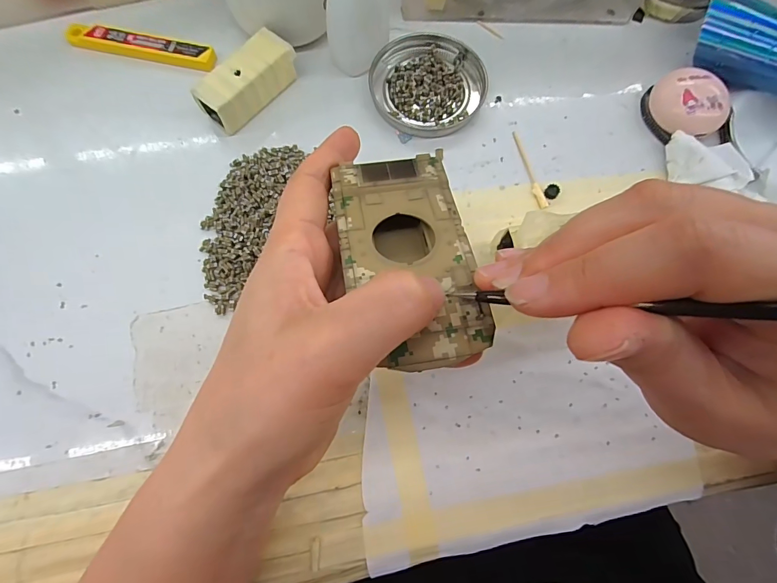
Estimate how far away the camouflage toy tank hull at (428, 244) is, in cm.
16.0
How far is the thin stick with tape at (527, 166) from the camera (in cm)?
26.2
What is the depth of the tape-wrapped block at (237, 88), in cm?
26.1
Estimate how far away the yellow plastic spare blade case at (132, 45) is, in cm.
27.5
